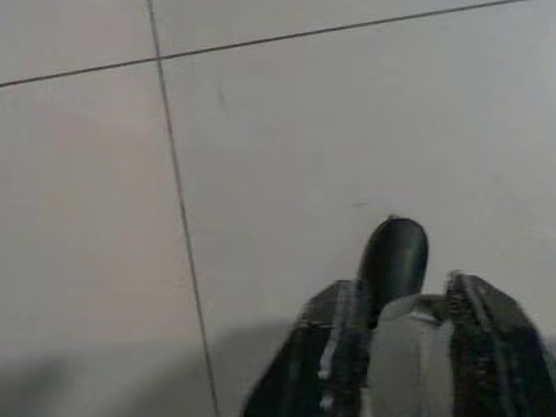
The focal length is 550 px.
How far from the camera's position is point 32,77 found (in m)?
0.67

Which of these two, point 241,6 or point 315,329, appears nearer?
point 315,329

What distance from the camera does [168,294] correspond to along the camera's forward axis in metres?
0.66

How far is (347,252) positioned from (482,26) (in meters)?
0.30

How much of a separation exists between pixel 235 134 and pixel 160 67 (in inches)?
4.72

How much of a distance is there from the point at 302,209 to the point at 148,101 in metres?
0.22

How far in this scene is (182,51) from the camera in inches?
25.29

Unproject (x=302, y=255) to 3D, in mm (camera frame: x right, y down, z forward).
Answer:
(29, 54, 632)

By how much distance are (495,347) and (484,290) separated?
1.9cm

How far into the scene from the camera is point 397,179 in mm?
613

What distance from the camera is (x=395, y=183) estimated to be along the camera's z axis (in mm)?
614

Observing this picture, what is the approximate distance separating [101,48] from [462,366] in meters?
0.65

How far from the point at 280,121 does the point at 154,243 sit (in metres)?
0.21

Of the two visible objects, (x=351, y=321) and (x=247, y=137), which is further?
(x=247, y=137)

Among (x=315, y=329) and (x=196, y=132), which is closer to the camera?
(x=315, y=329)

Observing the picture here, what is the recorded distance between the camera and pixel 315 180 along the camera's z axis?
62.7cm

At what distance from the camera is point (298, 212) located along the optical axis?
0.63 meters

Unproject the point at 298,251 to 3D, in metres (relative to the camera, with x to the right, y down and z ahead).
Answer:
(0.024, 0.050, 0.632)

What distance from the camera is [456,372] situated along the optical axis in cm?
9.1

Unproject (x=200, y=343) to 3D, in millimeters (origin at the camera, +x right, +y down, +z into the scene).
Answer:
(-90, 160, 655)

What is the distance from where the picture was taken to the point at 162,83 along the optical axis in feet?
2.15
